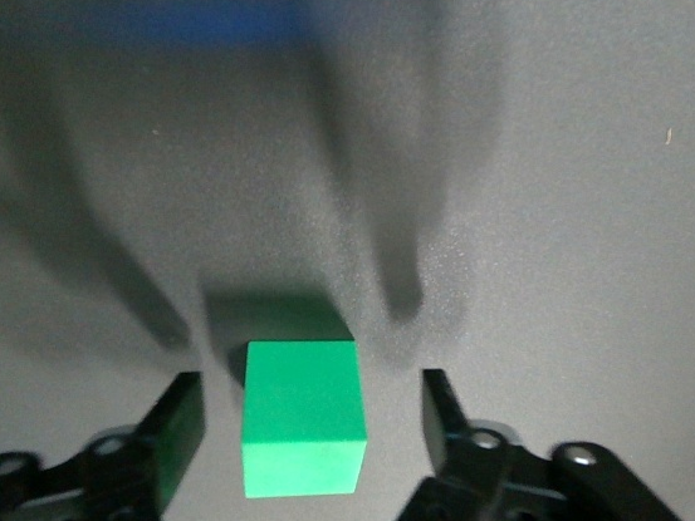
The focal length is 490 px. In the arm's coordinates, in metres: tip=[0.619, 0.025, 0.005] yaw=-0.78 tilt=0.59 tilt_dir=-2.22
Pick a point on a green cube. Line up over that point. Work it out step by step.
Green cube: pixel (306, 436)
Where the gripper would land: (313, 411)
Offset right in the image ≈ -0.002 m
Offset up in the image ≈ 0.021 m, ignoring height (the point only appears below the landing spot because of the viewpoint)
Image right, in the arm's axes = (cos(yaw), sin(yaw)) = (cos(-0.78), sin(-0.78)) = (0.711, -0.703)
Image up, in the arm's axes = (-sin(yaw), cos(yaw)) = (0.703, 0.711)
Move = offset right × image right + offset up × image up = -0.002 × (0.711, -0.703) + 0.021 × (0.703, 0.711) = (0.013, 0.016) m
New position = tip + move = (0.619, 0.025) + (0.013, 0.016) = (0.632, 0.041) m
Length of the move = √(0.013² + 0.016²) = 0.021 m
Lined up to begin with (within 0.02 m)? 0.021 ≥ 0.02, so no
